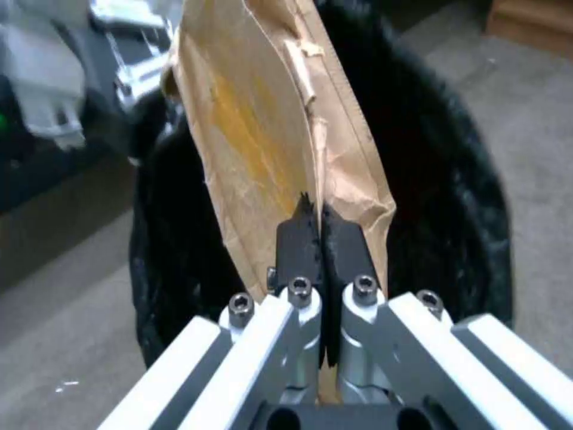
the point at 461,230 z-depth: 0.189 metres.
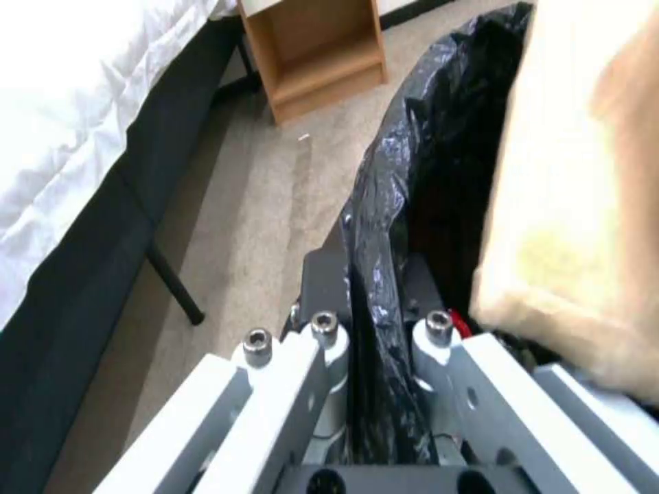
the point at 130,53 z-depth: 0.539 metres.
